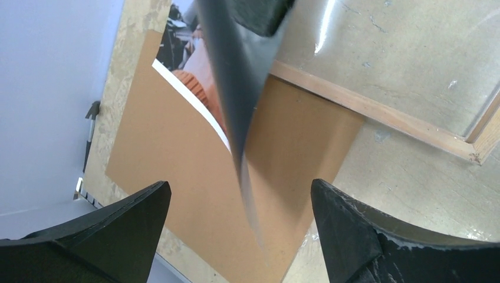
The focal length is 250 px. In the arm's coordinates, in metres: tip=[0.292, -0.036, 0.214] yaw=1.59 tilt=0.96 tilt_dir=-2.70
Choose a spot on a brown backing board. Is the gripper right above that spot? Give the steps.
Brown backing board: pixel (169, 147)
Spot straight below the gripper: (324, 166)
Error right in the image ≈ -0.264 m
Error up in the image ≈ 0.021 m
Image right, in the arm's axes = (cos(yaw), sin(yaw)) = (cos(1.59), sin(1.59)) = (-0.019, 1.000)
Image up, in the arm's axes = (-sin(yaw), cos(yaw)) = (-1.000, -0.019)
Move = error right × image right + error up × image up = -0.264 × (-0.019, 1.000) + 0.021 × (-1.000, -0.019) = (-0.016, -0.264) m
Goal = tip + move = (0.292, -0.036) + (-0.016, -0.264) = (0.276, -0.300) m
Distance to move = √((-0.016)² + (-0.264)²) = 0.264 m
Lined up (within 0.02 m)? 0.264 ≥ 0.02, so no
